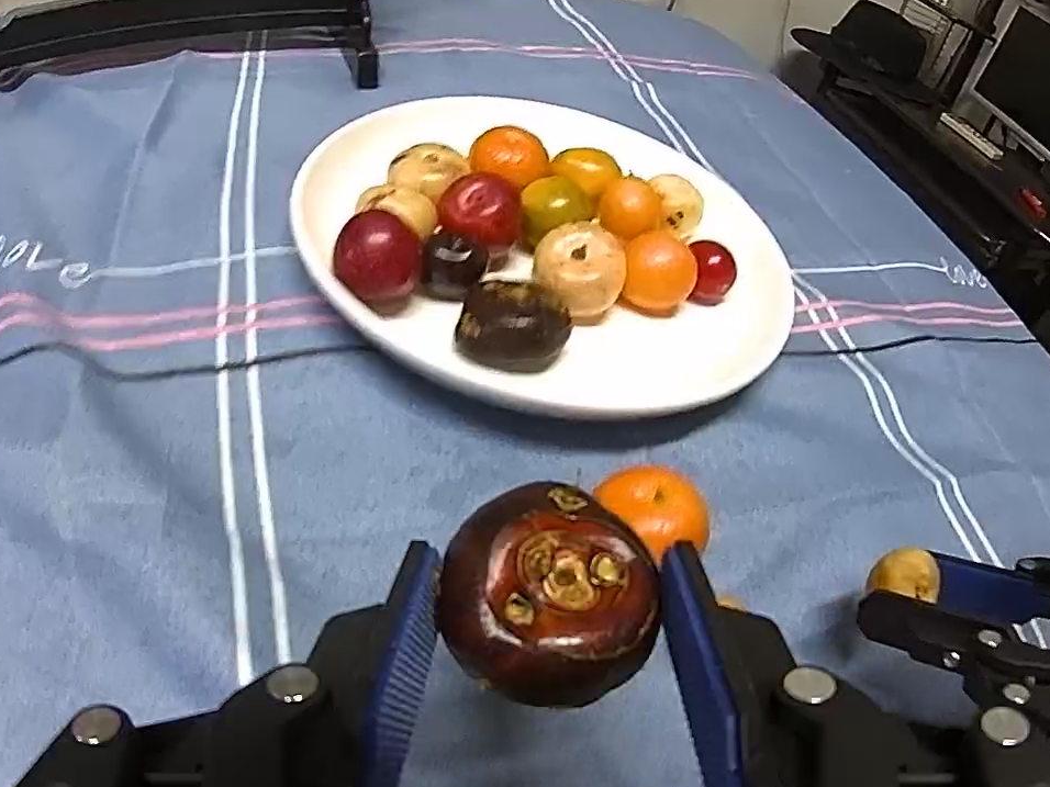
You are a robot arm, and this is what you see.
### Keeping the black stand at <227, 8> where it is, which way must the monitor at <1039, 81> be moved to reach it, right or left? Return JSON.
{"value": "left"}

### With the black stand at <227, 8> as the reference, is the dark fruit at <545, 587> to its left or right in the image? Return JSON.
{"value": "right"}

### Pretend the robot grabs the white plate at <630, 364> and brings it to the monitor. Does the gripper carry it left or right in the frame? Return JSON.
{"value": "right"}

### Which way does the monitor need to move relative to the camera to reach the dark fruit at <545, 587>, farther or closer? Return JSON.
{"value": "closer"}

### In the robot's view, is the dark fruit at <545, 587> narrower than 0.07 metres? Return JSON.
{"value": true}

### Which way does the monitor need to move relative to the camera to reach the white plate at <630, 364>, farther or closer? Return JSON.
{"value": "closer"}

